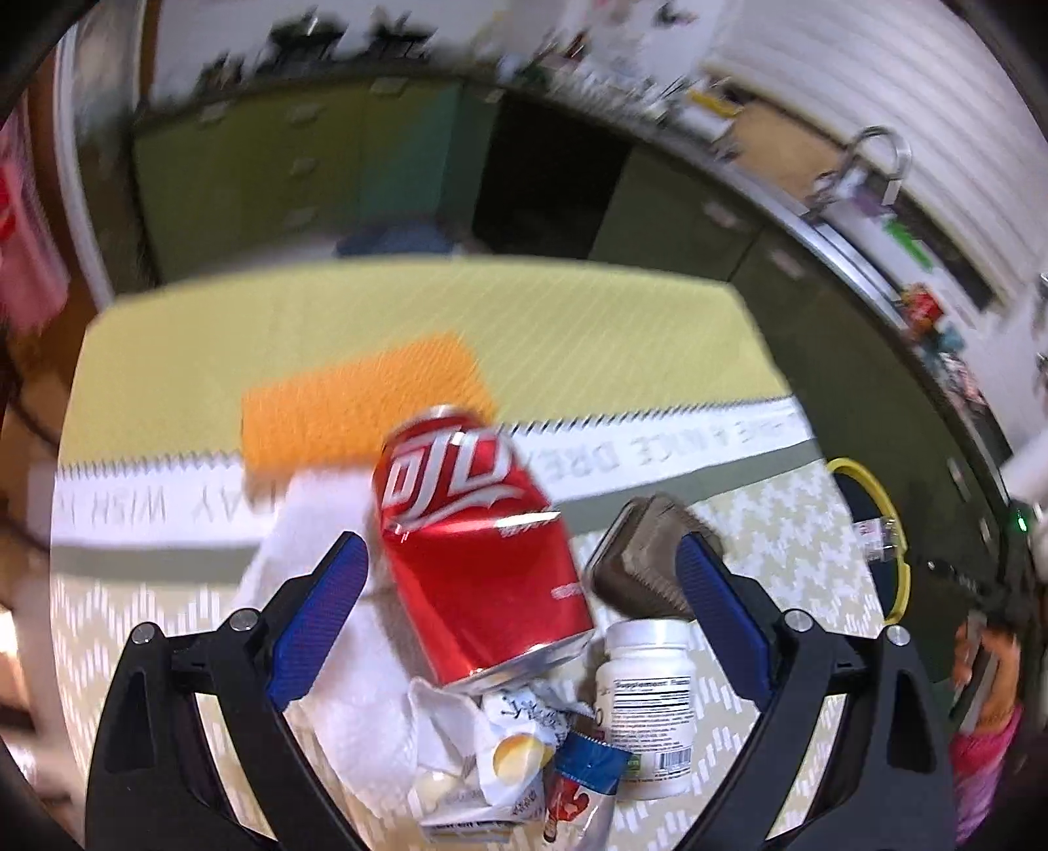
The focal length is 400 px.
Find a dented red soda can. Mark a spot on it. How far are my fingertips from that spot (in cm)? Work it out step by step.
Where the fingertips would meet: at (520, 533), depth ≈ 13.1 cm
Dented red soda can: at (478, 557), depth ≈ 13.9 cm
Ahead = object depth - fingertip depth = 13.9 - 13.1 = 0.8 cm
Right of the fingertips ≈ -1.5 cm
Down from the fingertips ≈ 1.1 cm
Total distance = √(ahead² + right² + down²) = √(0.8² + (-1.5)² + 1.1²) = 2.0 cm
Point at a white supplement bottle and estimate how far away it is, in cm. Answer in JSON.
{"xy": [648, 694], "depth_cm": 13.2}
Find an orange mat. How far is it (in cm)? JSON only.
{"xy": [354, 400], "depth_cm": 20.1}
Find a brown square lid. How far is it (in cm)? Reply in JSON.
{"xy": [648, 563], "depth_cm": 18.5}
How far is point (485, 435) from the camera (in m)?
0.165
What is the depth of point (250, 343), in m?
0.220
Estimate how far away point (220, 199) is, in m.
0.941
